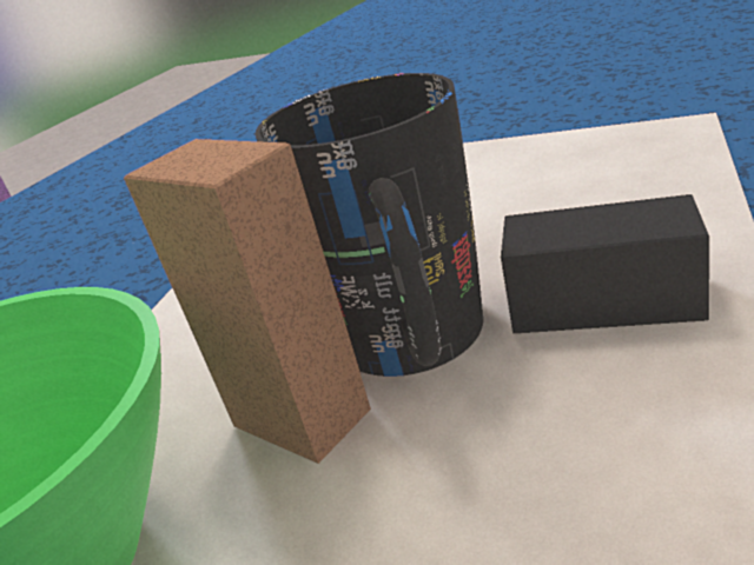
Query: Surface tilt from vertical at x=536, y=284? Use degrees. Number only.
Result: 0
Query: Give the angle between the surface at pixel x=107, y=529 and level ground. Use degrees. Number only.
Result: 63
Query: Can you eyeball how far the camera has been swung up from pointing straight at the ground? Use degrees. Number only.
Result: 61
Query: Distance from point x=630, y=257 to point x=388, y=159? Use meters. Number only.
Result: 0.102
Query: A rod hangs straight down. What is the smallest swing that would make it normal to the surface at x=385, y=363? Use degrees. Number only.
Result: 86
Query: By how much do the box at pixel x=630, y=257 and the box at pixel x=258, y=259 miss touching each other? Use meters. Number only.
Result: 0.069
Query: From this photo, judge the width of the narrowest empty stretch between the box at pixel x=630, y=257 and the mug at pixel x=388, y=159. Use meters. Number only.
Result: 0.011
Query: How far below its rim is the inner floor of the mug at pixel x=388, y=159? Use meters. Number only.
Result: 0.097
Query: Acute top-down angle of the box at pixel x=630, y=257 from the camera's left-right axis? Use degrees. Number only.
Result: 12
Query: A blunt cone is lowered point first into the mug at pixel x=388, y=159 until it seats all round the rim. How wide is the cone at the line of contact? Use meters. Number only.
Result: 0.074
